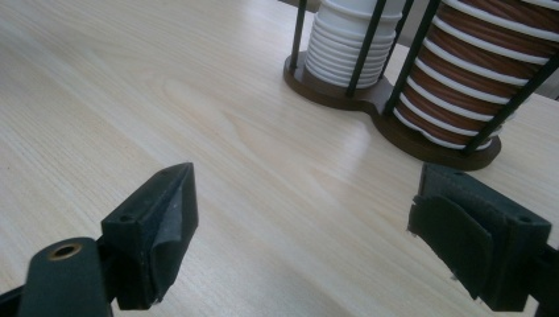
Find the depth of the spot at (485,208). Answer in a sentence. The spot at (485,208) is at a depth of 69 mm.
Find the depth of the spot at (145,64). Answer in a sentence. The spot at (145,64) is at a depth of 266 mm.
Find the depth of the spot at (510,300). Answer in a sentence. The spot at (510,300) is at a depth of 66 mm.
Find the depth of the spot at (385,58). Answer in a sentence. The spot at (385,58) is at a depth of 262 mm.
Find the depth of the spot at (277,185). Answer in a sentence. The spot at (277,185) is at a depth of 177 mm.
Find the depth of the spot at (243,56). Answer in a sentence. The spot at (243,56) is at a depth of 311 mm.
